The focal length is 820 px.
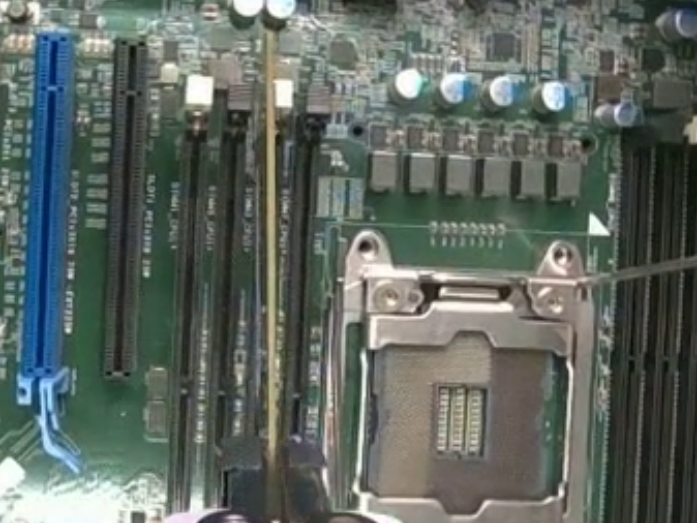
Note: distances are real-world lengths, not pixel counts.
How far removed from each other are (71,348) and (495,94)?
0.136 m

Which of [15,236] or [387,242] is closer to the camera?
[15,236]

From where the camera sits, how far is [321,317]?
0.231 metres

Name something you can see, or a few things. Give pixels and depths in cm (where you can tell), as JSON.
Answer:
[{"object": "ram", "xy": [269, 267]}, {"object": "empty processor socket", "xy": [462, 400], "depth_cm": 24.0}]

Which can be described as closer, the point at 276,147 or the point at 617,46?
the point at 276,147

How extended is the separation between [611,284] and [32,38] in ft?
0.587

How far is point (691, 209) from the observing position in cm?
24.9

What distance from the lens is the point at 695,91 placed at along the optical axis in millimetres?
249

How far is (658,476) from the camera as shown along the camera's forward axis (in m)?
0.253

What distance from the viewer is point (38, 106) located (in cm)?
20.2

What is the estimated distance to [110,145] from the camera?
21.1 cm

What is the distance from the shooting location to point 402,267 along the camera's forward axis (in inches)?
9.24

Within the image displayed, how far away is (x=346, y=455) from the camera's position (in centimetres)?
23.5

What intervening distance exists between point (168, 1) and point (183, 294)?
0.081 metres

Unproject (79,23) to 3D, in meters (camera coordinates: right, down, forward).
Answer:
(-0.073, -0.065, 0.210)

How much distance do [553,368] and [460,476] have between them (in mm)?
40

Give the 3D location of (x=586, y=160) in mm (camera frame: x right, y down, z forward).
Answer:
(68, -30, 244)
